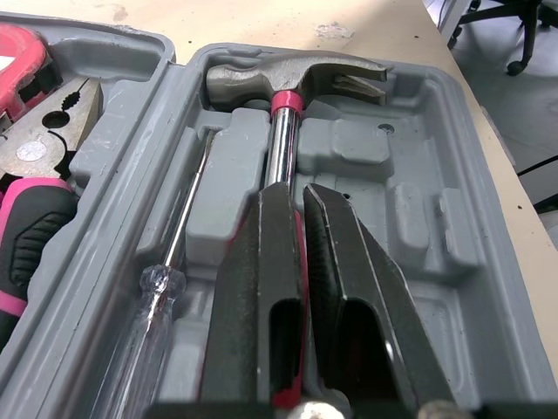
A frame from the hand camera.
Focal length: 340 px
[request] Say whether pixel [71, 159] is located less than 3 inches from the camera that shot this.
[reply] No.
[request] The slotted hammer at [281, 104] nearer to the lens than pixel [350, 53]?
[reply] Yes.
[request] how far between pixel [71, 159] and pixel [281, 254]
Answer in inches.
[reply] My estimate is 4.0 inches.
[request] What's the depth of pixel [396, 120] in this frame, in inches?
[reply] 6.1 inches or so.
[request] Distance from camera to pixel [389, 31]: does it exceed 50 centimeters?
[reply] No.
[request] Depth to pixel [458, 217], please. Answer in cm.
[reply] That's 11.6 centimeters.
